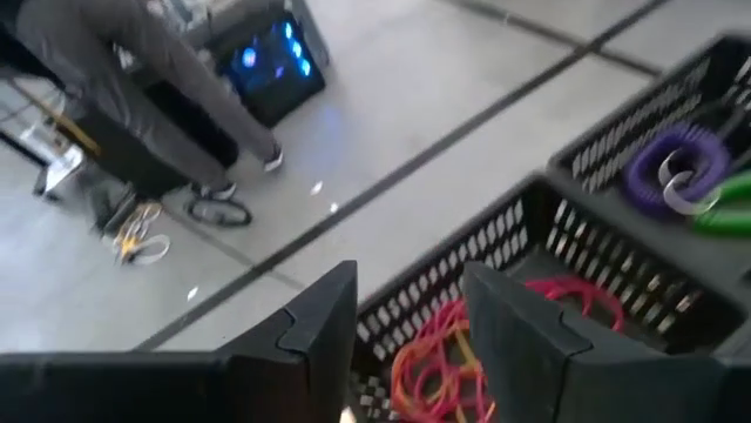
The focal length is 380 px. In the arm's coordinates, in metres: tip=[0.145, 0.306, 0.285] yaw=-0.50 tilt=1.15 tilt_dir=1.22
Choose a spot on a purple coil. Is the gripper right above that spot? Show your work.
Purple coil: pixel (689, 139)
Going straight down, the gripper lands at: (475, 408)
Error right in the picture ~ 0.155 m
Error up in the picture ~ 0.128 m
Picture right, in the arm's axes = (cos(yaw), sin(yaw)) = (cos(-0.50), sin(-0.50)) = (0.878, -0.479)
Picture up, in the arm's axes = (-sin(yaw), cos(yaw)) = (0.479, 0.878)
Move = error right * picture right + error up * picture up = 0.155 * (0.878, -0.479) + 0.128 * (0.479, 0.878) = (0.197, 0.038) m
Target = tip + move = (0.145, 0.306) + (0.197, 0.038) = (0.342, 0.344) m
Length of the move = sqrt(0.197**2 + 0.038**2) = 0.201 m
Lined up (within 0.02 m)? 0.201 >= 0.02, so no
